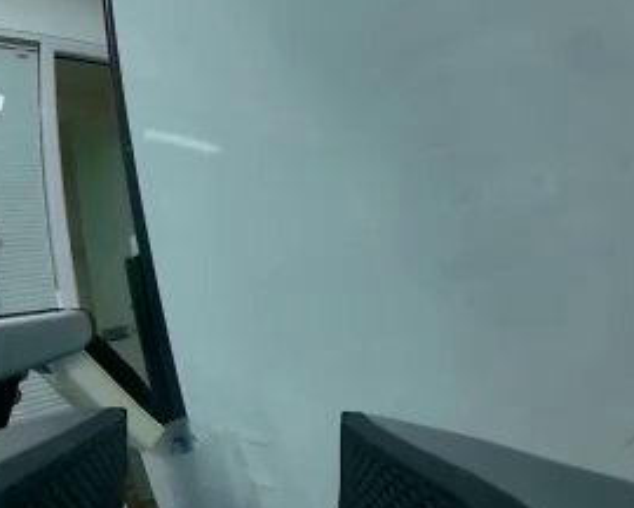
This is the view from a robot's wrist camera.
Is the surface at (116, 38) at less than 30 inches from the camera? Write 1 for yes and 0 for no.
1
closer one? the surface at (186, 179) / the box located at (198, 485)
box located at (198, 485)
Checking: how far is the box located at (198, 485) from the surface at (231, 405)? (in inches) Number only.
2.8
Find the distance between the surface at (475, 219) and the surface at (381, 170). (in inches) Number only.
2.3
